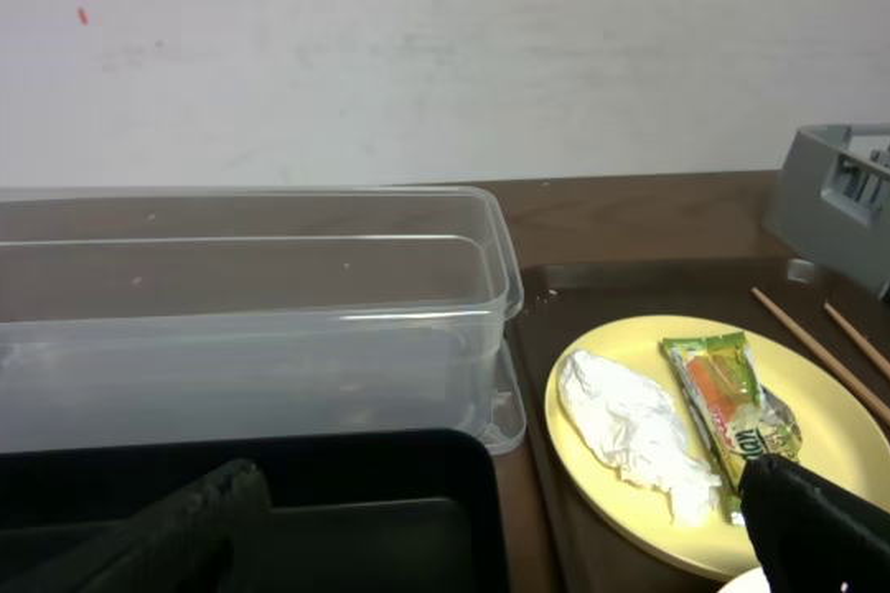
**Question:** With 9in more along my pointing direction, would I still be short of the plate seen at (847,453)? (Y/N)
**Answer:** N.

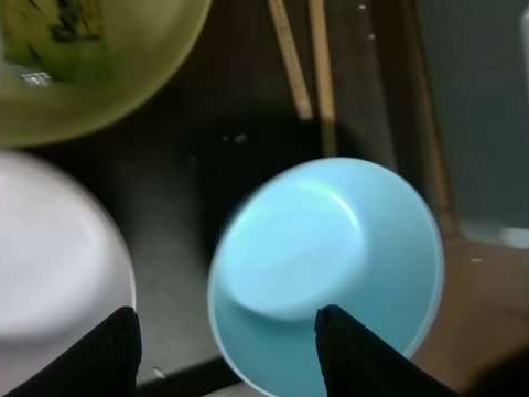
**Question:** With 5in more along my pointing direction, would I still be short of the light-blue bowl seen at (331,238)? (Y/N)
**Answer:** N.

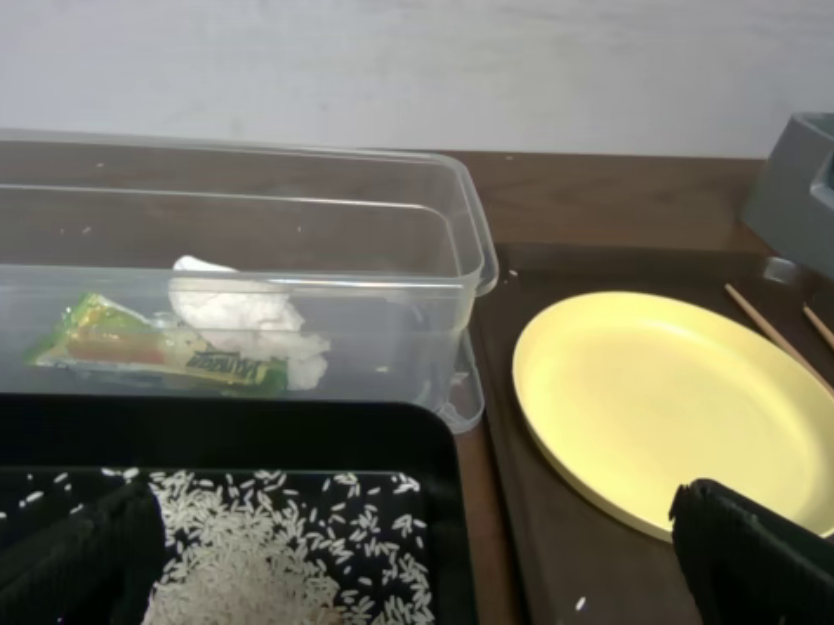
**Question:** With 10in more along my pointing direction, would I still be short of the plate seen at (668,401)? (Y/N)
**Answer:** N.

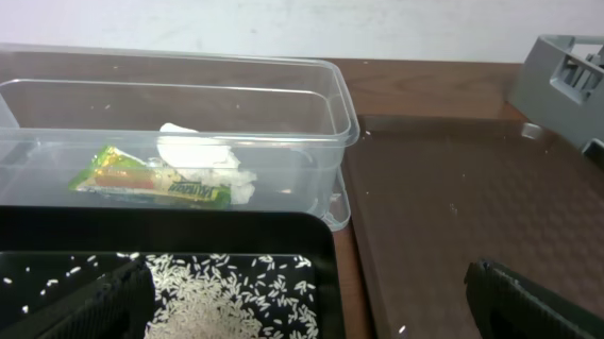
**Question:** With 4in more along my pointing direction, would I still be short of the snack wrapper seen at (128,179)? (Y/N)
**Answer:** Y.

